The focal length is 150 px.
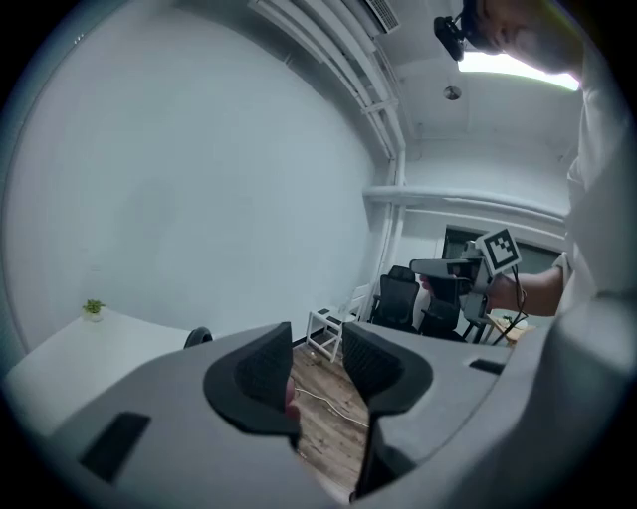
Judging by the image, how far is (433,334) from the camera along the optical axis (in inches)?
51.74

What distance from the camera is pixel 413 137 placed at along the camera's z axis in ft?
5.795

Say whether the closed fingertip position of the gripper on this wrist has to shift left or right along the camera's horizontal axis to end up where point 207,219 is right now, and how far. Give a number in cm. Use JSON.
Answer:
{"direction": "left", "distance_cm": 62.4}

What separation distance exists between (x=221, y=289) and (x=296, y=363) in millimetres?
1011

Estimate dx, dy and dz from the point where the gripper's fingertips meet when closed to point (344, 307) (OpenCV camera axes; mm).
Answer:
(272, 516, 1360)

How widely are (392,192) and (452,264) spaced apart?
188.4cm

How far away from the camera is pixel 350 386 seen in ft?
3.468

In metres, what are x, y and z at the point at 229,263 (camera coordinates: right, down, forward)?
(-0.555, 0.074, 0.866)

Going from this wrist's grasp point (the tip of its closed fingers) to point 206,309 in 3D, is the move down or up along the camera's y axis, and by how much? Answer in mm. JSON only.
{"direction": "down", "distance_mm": 308}

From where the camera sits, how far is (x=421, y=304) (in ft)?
5.947

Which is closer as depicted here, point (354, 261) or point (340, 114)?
point (340, 114)

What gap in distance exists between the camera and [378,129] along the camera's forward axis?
1.496m

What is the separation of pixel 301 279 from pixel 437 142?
2815 millimetres

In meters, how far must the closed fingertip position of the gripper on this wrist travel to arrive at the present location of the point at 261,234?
0.992

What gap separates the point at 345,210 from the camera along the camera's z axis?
1.739 meters

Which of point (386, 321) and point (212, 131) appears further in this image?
point (386, 321)

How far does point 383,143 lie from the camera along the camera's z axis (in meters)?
1.704

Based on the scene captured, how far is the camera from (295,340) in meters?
1.470

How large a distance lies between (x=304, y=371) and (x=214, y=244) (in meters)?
1.302

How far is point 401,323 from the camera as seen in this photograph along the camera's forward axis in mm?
1574

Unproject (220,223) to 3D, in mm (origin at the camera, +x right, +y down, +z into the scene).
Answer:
(-568, -171, 782)

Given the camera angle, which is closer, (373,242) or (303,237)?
(303,237)

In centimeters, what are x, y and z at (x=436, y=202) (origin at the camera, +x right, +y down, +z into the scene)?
(147.4, -62.2, 152.6)

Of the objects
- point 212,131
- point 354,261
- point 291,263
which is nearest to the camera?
point 212,131

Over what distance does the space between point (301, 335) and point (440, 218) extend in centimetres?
240.0

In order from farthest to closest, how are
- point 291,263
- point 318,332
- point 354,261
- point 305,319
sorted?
point 354,261, point 318,332, point 305,319, point 291,263

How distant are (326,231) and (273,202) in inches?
26.58
